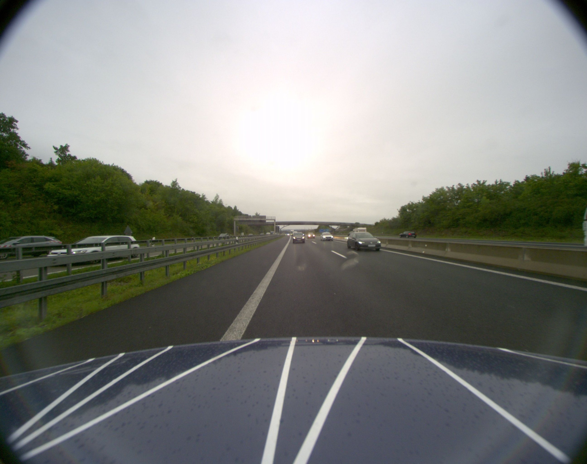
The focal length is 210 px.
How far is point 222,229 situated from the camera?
251 feet

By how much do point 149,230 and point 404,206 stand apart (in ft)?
210

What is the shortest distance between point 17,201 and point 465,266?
4388 cm

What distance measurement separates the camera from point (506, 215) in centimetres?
3137

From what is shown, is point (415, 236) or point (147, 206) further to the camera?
point (147, 206)

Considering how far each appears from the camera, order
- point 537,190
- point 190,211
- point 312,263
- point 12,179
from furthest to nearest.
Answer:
point 190,211 > point 537,190 > point 12,179 > point 312,263

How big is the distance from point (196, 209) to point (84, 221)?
26438mm

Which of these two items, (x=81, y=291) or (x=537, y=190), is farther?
(x=537, y=190)

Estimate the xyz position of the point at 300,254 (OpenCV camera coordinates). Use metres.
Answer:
(0.43, 1.50, 15.04)

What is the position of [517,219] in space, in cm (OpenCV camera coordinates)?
(3201, -212, 2956)

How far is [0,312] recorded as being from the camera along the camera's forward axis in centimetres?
324

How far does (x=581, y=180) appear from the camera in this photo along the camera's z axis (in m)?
25.0

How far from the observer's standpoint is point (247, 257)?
46.1 ft

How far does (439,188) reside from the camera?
47.4 metres

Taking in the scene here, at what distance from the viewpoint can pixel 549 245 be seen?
18454mm

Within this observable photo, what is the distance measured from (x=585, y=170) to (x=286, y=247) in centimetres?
3821

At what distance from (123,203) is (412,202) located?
66356 mm

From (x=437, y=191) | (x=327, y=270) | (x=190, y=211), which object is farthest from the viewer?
(x=190, y=211)

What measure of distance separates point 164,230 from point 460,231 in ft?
189

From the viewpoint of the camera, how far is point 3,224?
64.6ft

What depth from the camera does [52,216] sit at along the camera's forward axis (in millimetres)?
25291

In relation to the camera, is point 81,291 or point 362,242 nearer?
point 81,291

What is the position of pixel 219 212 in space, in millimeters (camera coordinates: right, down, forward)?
(-28114, -8185, 77313)
